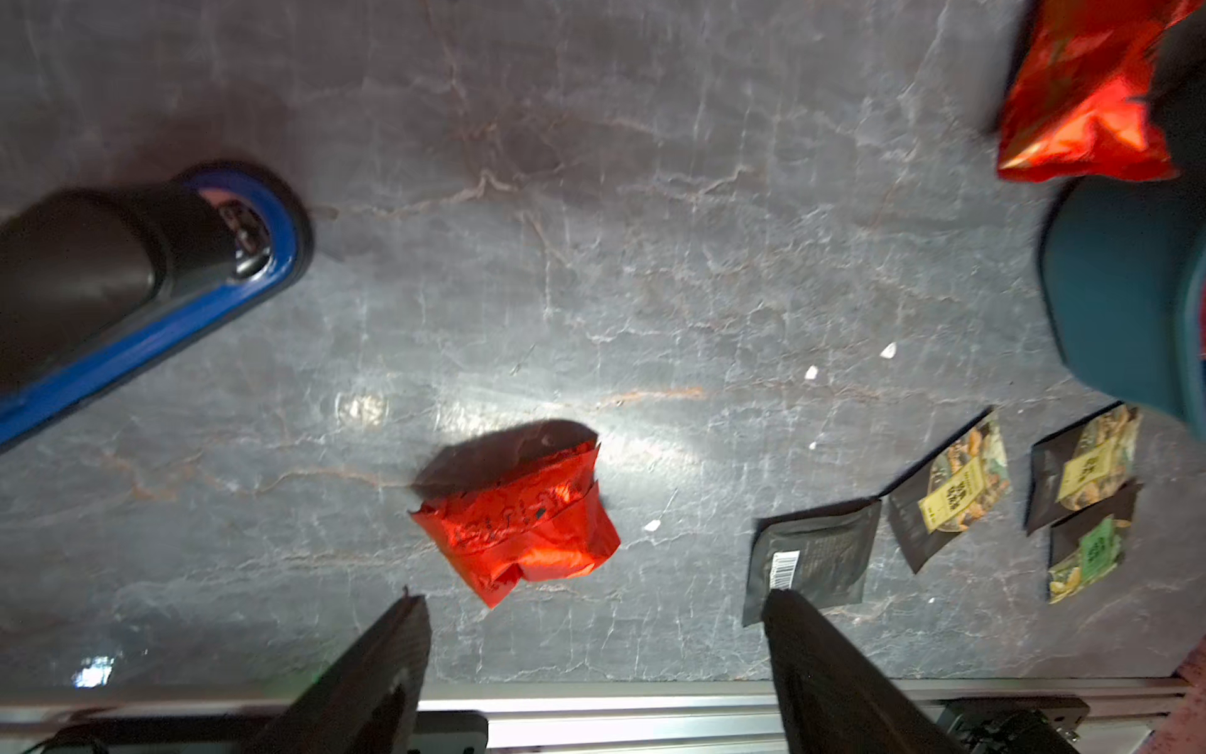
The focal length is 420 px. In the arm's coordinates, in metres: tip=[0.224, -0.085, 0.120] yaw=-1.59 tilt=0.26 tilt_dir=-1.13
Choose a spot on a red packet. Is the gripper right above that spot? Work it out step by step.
Red packet: pixel (522, 516)
Spot straight below the gripper: (542, 404)
Error right in the picture ≈ -0.014 m
Error up in the picture ≈ -0.032 m
Picture right, in the arm's axes = (cos(yaw), sin(yaw)) = (cos(-1.59), sin(-1.59)) = (-0.019, -1.000)
Picture up, in the arm's axes = (-sin(yaw), cos(yaw)) = (1.000, -0.019)
Move = error right × picture right + error up × picture up = -0.014 × (-0.019, -1.000) + (-0.032) × (1.000, -0.019) = (-0.032, 0.015) m
Target = tip + move = (0.224, -0.085) + (-0.032, 0.015) = (0.192, -0.070) m
Distance to move = √((-0.032)² + 0.015²) = 0.035 m
Lined up (within 0.02 m)? 0.035 ≥ 0.02, so no
